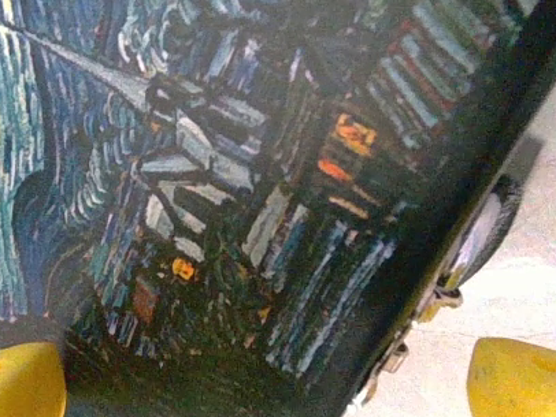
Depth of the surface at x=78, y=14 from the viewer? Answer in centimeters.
Its depth is about 6.9 cm.
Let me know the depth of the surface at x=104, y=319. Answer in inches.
It's about 3.5 in away.
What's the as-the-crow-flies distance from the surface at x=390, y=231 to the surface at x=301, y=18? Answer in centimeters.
About 2.7 cm, straight-line.
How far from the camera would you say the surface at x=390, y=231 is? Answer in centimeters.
That's 6.6 cm.
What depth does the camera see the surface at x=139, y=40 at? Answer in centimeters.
Estimated at 6.7 cm.
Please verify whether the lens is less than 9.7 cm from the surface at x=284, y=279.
Yes
